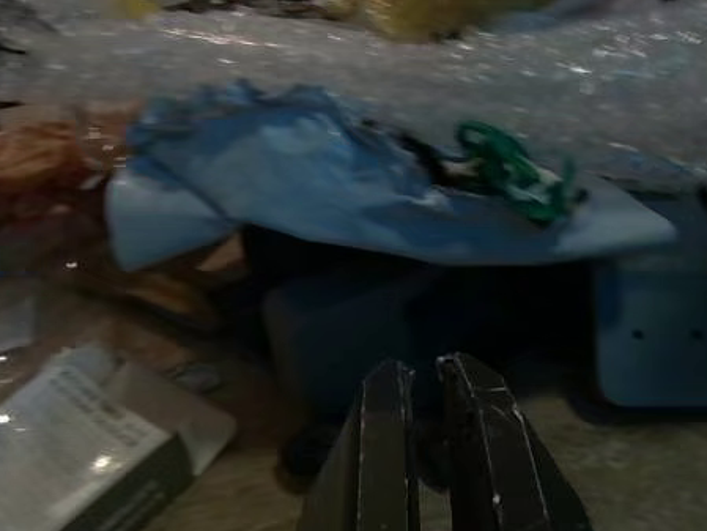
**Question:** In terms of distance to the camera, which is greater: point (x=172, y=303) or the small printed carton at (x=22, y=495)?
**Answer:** Point (x=172, y=303)

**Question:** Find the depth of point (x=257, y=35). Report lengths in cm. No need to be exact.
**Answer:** About 23 cm

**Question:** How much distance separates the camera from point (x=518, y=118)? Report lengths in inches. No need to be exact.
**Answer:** About 8 in

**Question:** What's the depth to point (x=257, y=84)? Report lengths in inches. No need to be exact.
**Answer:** About 8 in

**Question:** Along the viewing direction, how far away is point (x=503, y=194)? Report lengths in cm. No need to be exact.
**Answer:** About 19 cm

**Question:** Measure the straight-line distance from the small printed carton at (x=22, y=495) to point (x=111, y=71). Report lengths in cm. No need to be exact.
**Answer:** About 14 cm

